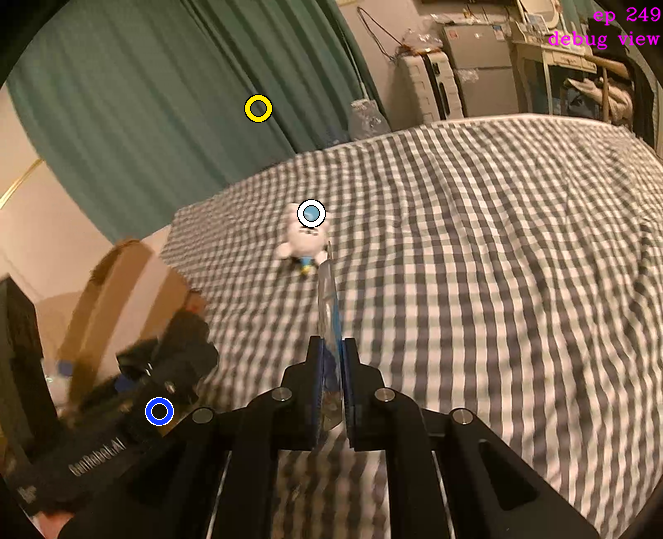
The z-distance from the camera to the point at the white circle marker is 10 inches.
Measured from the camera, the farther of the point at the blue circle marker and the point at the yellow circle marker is the point at the yellow circle marker.
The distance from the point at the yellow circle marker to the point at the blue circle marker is 82 inches.
